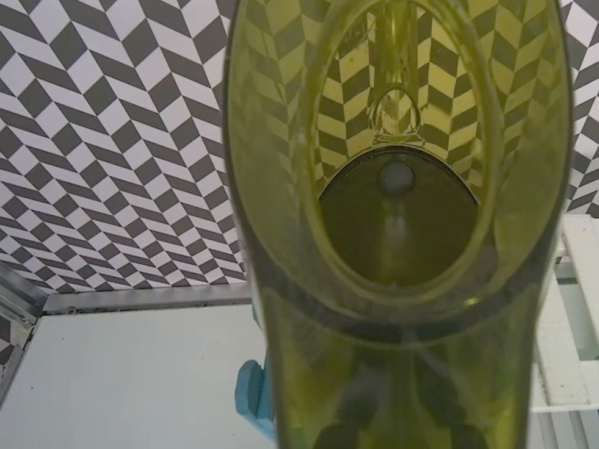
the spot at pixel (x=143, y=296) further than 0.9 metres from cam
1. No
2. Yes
1

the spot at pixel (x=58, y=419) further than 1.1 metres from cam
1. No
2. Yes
1

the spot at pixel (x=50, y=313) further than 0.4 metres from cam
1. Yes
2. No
1

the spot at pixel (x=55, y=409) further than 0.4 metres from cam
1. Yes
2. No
1

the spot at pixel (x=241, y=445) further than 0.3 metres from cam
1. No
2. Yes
2

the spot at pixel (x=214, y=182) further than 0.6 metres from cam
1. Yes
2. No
2

